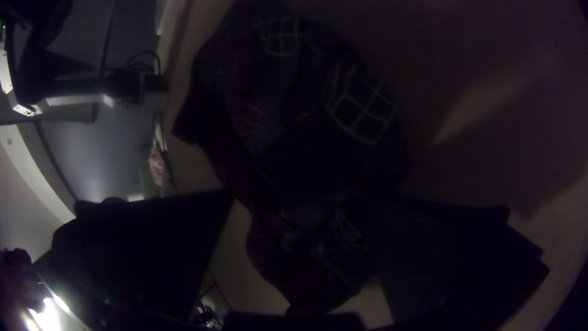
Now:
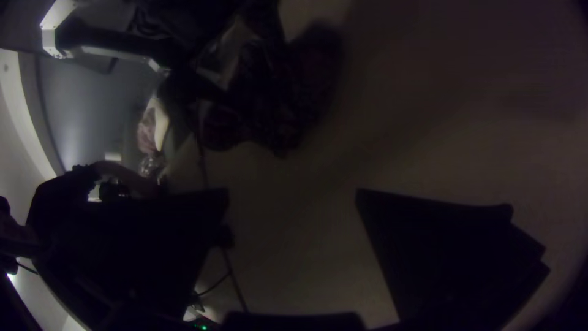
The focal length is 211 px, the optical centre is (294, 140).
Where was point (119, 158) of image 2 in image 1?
[142, 197]
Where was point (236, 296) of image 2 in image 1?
[227, 306]
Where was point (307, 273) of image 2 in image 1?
[256, 278]
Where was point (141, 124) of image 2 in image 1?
[151, 160]
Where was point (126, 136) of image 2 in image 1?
[141, 175]
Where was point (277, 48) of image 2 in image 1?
moved
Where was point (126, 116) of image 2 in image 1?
[137, 156]
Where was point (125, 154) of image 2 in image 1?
[144, 191]
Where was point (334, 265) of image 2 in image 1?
hidden
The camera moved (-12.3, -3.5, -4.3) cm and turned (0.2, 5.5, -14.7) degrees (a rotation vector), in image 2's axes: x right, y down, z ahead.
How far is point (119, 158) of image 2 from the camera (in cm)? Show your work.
Match in image 1: (142, 197)
Lens distortion: too large to triangulate
Depth ≈ 260.7 cm
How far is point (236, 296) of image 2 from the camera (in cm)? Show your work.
Match in image 1: (227, 306)
Lens distortion: too large to triangulate
Depth ≈ 32.9 cm
